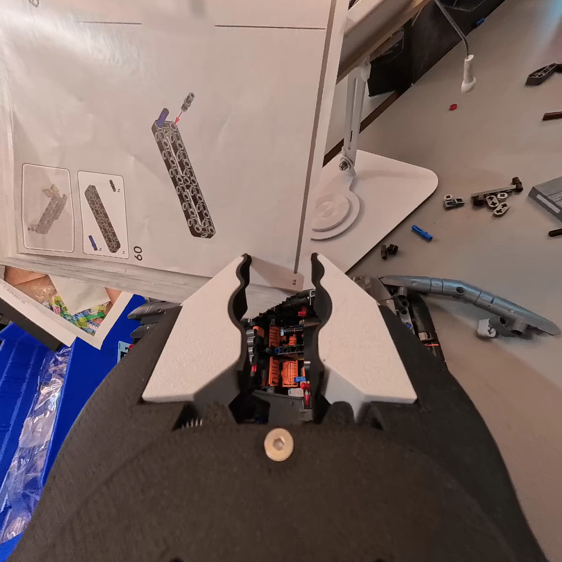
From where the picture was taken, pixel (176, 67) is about 12.2 centimetres away.
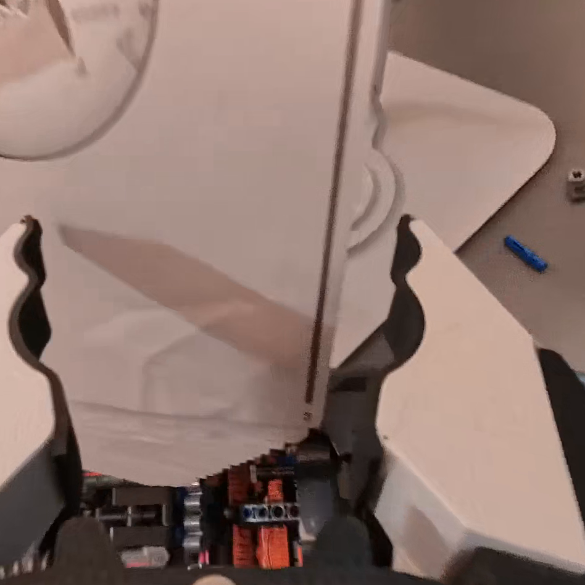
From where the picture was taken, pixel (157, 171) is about 13.3 centimetres away.
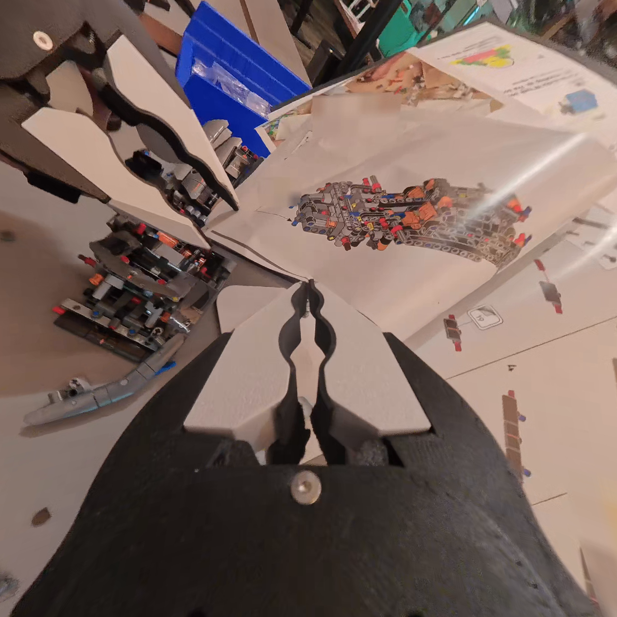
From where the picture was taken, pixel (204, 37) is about 42.7 centimetres away.
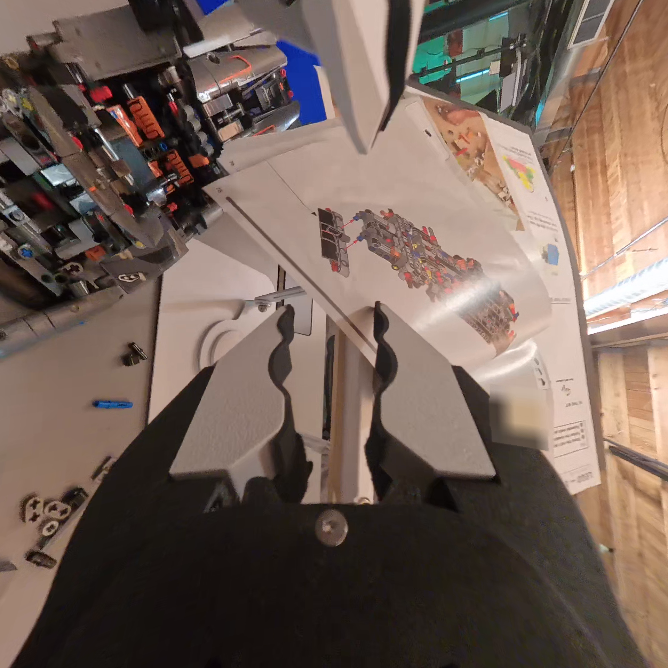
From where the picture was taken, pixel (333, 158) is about 19.3 centimetres away.
